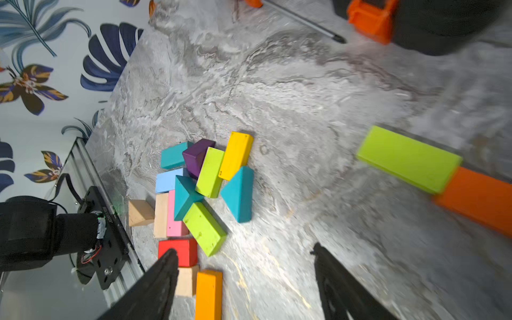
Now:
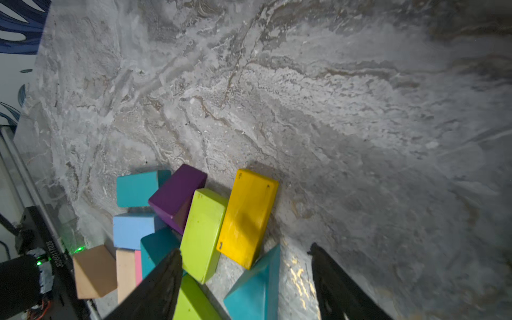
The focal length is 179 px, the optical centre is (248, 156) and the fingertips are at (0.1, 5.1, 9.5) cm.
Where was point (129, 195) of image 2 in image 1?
[168, 159]
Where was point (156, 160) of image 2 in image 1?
[186, 139]
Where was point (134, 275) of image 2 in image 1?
[167, 207]
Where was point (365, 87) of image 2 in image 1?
[292, 87]
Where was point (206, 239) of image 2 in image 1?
[212, 171]
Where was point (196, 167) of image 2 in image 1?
[210, 139]
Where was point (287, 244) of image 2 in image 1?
[257, 169]
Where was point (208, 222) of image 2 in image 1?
[214, 162]
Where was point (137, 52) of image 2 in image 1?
[180, 82]
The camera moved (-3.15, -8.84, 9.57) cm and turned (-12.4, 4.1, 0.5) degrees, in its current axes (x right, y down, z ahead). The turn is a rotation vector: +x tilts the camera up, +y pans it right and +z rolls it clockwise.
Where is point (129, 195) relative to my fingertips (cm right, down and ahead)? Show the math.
Match in image 1: (168, 159)
Lens distortion: small
Without the rotation = (168, 159) rotated by (12.4, -4.1, -0.5) degrees = (150, 120)
Disparity in y = 120 - 195 = -75 px
Pixels from centre = 120 - 156 = -36 px
Depth = (focal length × move down - pixels from centre × move ahead) / disparity = (179 × (-8.84) - (-36) × 9.57) / (-75) = (-1582.36 - (-344.52)) / (-75) = -1237.84 / (-75) = 16.5 cm
Right of the camera ≈ -10.9 cm
Down from the camera ≈ 3.4 cm
Offset = (right, down, depth) - fingertips = (-10.9, 3.4, 16.5) - (0.1, 5.1, 9.5) = (-11.0, -1.7, 7.0) cm
Between the fingers? no
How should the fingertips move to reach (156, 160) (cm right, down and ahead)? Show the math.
Match in image 1: (186, 139)
Lens distortion: small
Without the rotation = (186, 139) rotated by (12.4, -4.1, -0.5) degrees = (168, 98)
Disparity in y = 98 - 160 = -62 px
Pixels from centre = 98 - 156 = -58 px
Depth = (focal length × move down - pixels from centre × move ahead) / disparity = (179 × (-8.84) - (-58) × 9.57) / (-62) = (-1582.36 - (-555.06)) / (-62) = -1027.3 / (-62) = 16.6 cm
Right of the camera = (x - centre x) × depth / focal length = (156 - 248) × 16.6 / 179 = -8.5 cm
Down from the camera = (y - centre y) × depth / focal length = (160 - 156) × 16.6 / 179 = 0.4 cm
Offset = (right, down, depth) - fingertips = (-8.5, 0.4, 16.6) - (0.1, 5.1, 9.5) = (-8.6, -4.7, 7.1) cm
Between the fingers? no
